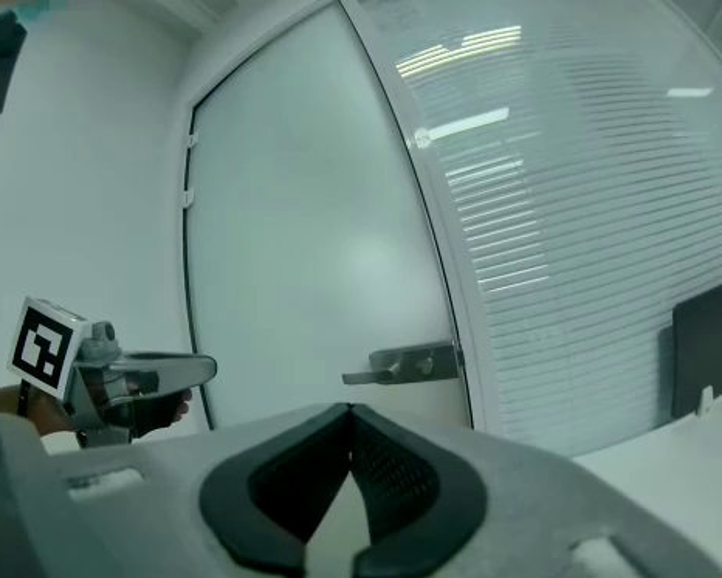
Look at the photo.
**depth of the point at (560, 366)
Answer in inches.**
13.7 in

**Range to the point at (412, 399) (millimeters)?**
461 mm

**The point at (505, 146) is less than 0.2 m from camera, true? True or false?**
false

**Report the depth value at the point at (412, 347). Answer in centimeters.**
45.3 cm

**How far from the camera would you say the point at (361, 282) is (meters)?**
0.507 m

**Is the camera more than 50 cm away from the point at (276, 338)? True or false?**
true

